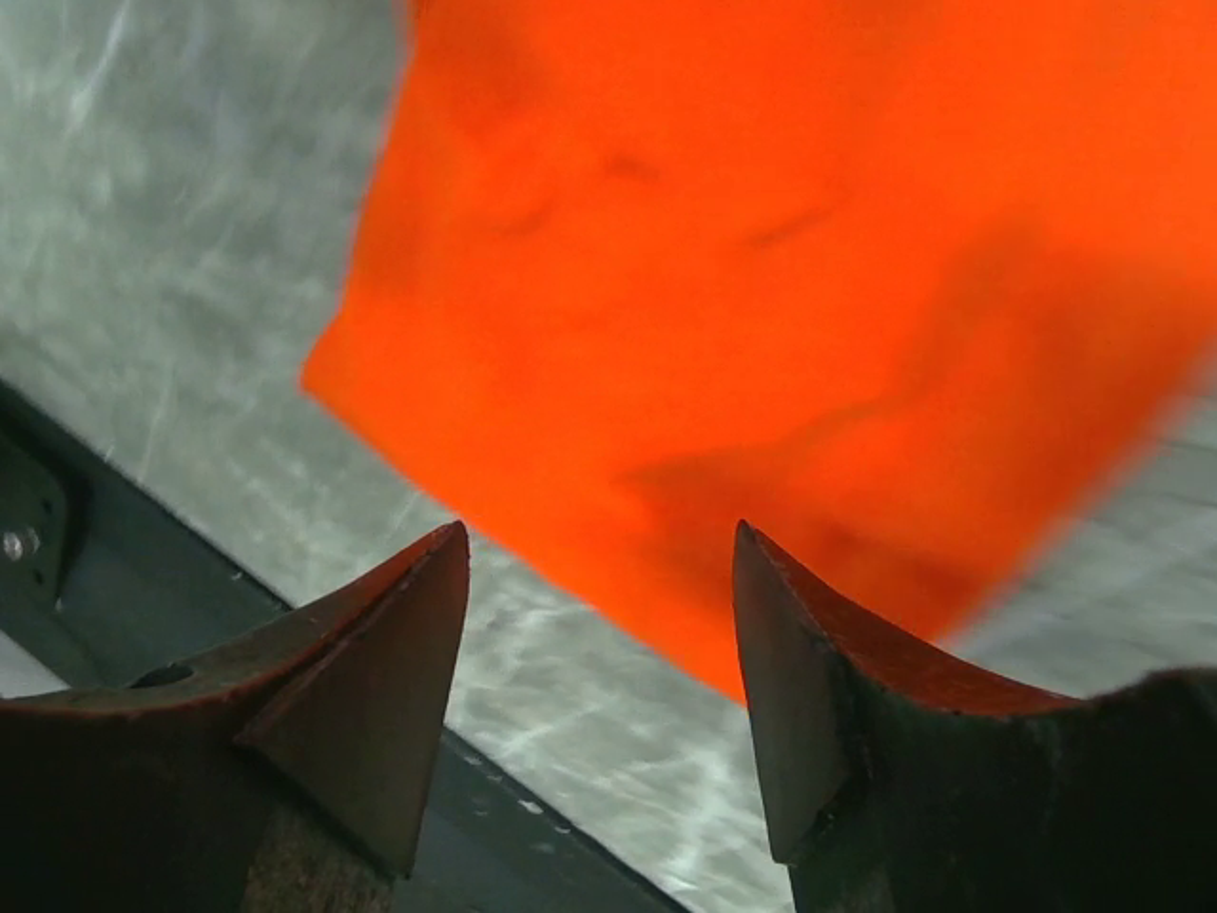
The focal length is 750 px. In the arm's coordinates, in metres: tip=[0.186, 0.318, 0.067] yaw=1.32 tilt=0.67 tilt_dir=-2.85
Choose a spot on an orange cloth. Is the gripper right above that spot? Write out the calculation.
Orange cloth: at (847, 274)
Where the gripper would land: (678, 471)
Error right in the image ≈ 0.038 m
Error up in the image ≈ 0.050 m
Image right, in the arm's axes = (cos(yaw), sin(yaw)) = (cos(1.32), sin(1.32)) = (0.248, 0.969)
Image up, in the arm's axes = (-sin(yaw), cos(yaw)) = (-0.969, 0.248)
Move = error right · image right + error up · image up = 0.038 · (0.248, 0.969) + 0.050 · (-0.969, 0.248) = (-0.039, 0.049) m
Goal = tip + move = (0.186, 0.318) + (-0.039, 0.049) = (0.147, 0.367) m
Length of the move = √((-0.039)² + 0.049²) = 0.063 m
Lined up (within 0.02 m)? 0.063 ≥ 0.02, so no
